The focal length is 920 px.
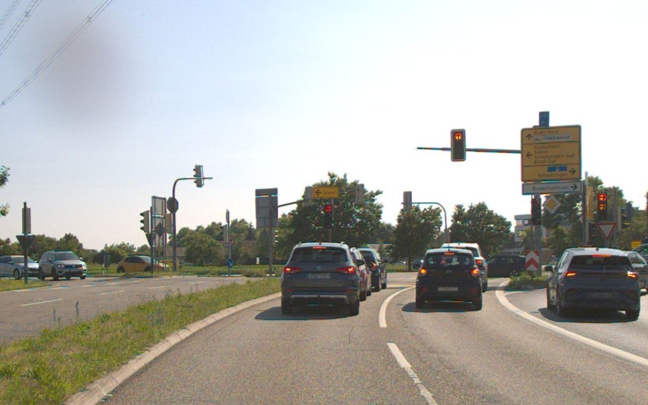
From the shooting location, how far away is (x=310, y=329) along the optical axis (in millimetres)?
16740

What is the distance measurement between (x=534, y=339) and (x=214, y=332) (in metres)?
5.41

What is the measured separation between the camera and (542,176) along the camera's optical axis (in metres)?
40.8

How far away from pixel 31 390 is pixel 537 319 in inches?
551

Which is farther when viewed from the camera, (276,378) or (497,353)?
(497,353)

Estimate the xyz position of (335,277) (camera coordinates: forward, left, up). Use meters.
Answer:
(20.55, -0.25, -1.59)

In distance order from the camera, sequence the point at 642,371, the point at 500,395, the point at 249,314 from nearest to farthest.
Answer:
the point at 500,395 < the point at 642,371 < the point at 249,314

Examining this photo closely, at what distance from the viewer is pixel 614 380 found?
11.0 meters

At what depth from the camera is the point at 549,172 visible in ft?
134

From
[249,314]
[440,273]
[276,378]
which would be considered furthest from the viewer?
[440,273]

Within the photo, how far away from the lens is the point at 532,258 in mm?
36338

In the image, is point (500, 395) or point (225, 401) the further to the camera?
point (500, 395)

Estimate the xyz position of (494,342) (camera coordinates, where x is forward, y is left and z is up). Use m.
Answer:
(14.89, -2.71, -2.14)

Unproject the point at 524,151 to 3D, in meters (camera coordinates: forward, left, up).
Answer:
(41.16, -8.66, 2.10)

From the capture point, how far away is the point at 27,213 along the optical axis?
132 feet

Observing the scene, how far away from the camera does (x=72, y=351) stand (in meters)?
11.1

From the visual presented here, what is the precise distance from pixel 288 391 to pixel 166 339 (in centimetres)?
468

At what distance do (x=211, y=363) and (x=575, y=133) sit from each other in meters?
31.5

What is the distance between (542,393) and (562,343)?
571 cm

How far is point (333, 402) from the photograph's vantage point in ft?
29.1

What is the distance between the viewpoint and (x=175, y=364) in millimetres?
11418

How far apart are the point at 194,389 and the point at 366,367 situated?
2.72 m

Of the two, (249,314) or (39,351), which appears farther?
(249,314)
